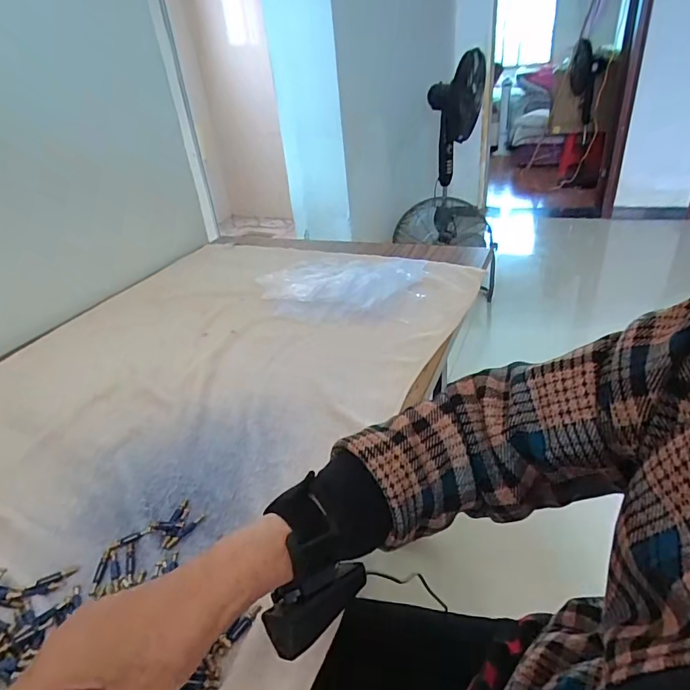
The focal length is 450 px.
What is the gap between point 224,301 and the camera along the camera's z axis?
33.35 inches

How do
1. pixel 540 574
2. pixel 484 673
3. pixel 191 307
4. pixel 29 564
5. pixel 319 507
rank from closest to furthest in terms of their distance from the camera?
pixel 319 507
pixel 29 564
pixel 484 673
pixel 540 574
pixel 191 307

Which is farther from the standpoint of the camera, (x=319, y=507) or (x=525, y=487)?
(x=525, y=487)

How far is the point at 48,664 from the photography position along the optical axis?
0.231 m

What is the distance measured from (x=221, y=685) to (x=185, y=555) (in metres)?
0.116

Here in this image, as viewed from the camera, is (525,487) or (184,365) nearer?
(525,487)

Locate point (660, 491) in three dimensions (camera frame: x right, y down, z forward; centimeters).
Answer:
(15.6, 7.3, 22.5)

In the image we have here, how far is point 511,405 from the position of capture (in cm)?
30.1

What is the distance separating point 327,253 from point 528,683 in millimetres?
799

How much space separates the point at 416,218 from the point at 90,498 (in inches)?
80.98

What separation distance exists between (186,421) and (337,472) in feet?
1.007

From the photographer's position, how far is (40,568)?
1.300 feet

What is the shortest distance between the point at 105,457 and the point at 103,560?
146 millimetres

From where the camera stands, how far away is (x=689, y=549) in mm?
202

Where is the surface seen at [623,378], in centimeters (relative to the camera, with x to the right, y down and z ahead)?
(15.6, 1.9, 25.4)

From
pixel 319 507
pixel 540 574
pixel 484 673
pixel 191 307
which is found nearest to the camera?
pixel 319 507

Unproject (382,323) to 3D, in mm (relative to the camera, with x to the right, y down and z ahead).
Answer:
(58, -34, 694)

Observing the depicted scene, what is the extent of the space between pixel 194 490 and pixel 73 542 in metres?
0.112

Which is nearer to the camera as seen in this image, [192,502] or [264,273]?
[192,502]

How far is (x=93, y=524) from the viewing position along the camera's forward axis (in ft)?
1.426

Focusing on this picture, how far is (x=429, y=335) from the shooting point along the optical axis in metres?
0.664

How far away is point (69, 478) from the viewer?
487mm

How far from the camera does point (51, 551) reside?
1.349 feet
